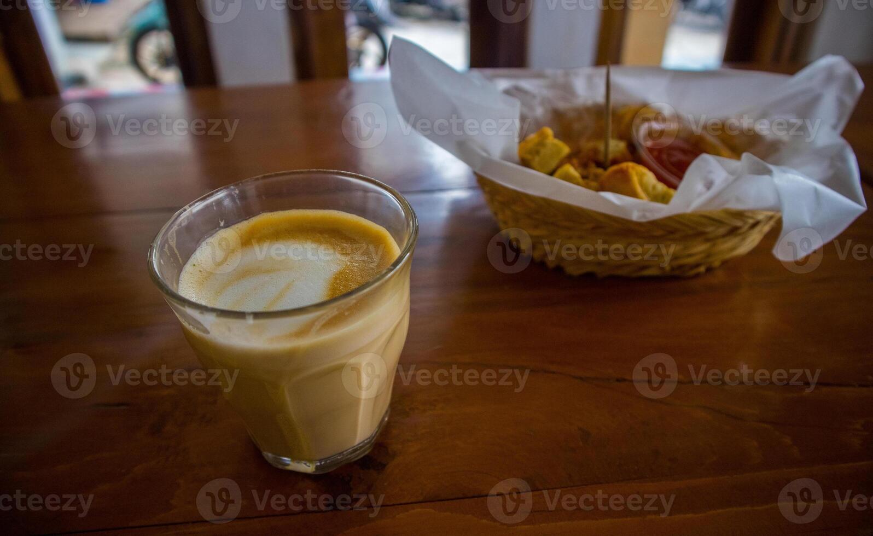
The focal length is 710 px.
<question>Which of these is closer to the viewer: the wicker basket or the glass rim?</question>
<answer>The glass rim.</answer>
<question>In three-dimensional space, how far apart are the glass rim at (x=304, y=308) and the fried food piece at (x=635, y=182) in millimeters?</question>
<answer>Roughly 201 mm.</answer>
<question>What is the distance between the camera and the wooden skewer in millimeters?</question>
<answer>Roughly 394 mm.</answer>
